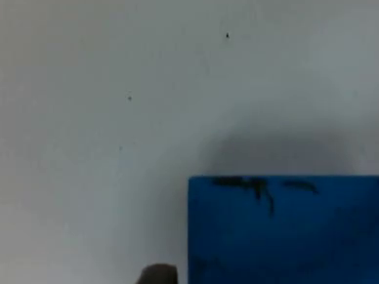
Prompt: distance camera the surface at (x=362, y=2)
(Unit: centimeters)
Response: ~18.5 centimeters

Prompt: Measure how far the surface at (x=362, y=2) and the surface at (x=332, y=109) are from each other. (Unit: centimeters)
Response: ~3.5 centimeters

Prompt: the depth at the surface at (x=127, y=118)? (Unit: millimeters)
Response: ~184 millimeters

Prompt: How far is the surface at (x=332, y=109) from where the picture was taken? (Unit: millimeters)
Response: ~182 millimeters

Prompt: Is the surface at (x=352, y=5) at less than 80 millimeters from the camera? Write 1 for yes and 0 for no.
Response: 0

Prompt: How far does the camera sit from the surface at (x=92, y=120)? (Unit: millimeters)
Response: ~184 millimeters

